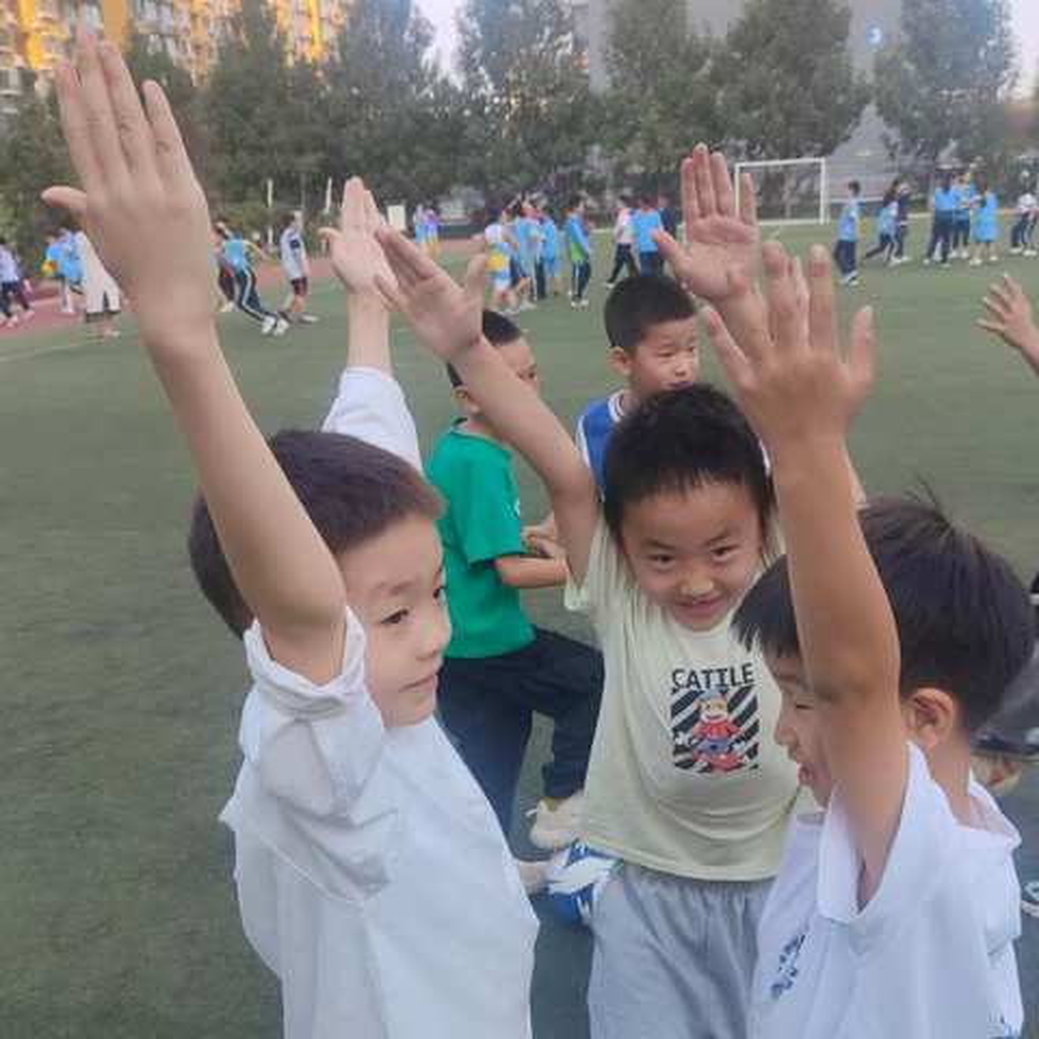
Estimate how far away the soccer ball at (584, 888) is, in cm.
289.3
